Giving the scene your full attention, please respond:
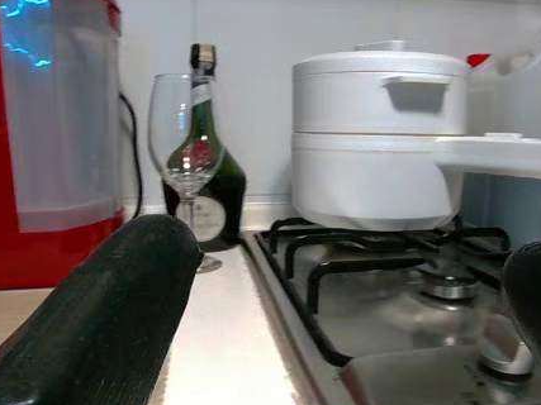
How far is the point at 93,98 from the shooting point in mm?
484

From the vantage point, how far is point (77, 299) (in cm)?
6.9

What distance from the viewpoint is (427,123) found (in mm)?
472

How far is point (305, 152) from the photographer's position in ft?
1.690

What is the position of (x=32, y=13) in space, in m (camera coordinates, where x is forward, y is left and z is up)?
(0.433, 0.193, 0.154)

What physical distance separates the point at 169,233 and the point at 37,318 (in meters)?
0.031

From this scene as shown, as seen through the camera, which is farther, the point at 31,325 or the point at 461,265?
the point at 461,265

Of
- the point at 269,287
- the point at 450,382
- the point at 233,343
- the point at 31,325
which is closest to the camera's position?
the point at 31,325

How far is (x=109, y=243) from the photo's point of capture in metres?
0.085

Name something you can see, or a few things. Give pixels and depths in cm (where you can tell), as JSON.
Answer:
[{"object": "dark bottle", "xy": [231, 189], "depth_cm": 57.7}, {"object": "gas hob", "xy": [413, 342]}]

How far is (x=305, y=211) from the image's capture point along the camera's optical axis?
524 millimetres

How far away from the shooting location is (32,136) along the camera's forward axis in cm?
44.5

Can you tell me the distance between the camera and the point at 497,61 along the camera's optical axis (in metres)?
0.625

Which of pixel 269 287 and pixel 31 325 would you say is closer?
pixel 31 325

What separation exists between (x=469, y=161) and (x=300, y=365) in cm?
26.7

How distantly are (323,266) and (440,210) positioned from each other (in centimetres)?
17.2

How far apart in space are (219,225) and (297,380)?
30.8 centimetres

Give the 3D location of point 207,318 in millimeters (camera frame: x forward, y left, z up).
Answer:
(378, 46, -85)
